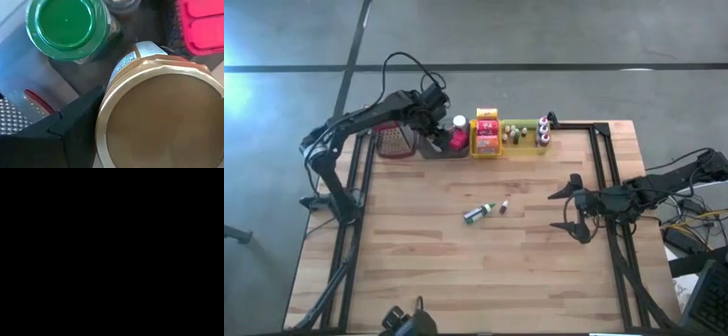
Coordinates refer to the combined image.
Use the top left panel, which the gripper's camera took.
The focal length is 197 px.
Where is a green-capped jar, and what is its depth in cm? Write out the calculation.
Pixel: (66, 19)
Edge pixels: (25, 22), (109, 22)
Apparent size = 109 - 25 = 84 px
Actual size ≈ 4.7 cm
Depth = focal length * actual size / apparent size = 197 * 4.7 / 84 = 11.0 cm
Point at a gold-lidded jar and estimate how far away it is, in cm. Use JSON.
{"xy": [166, 114], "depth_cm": 7.8}
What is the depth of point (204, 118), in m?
0.079
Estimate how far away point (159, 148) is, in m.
0.079
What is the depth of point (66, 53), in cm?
11.1
